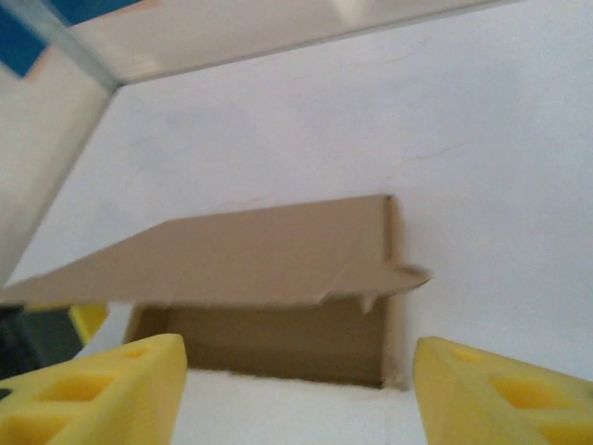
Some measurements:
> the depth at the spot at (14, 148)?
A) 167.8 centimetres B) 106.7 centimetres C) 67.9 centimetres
C)
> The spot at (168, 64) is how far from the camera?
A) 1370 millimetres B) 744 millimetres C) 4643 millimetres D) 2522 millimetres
B)
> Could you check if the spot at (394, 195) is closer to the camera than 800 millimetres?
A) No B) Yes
B)
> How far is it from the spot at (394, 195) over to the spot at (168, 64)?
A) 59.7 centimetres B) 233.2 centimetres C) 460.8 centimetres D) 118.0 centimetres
A)
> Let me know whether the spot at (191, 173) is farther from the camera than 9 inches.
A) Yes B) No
A)
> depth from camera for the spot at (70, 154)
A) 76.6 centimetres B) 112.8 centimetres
A)
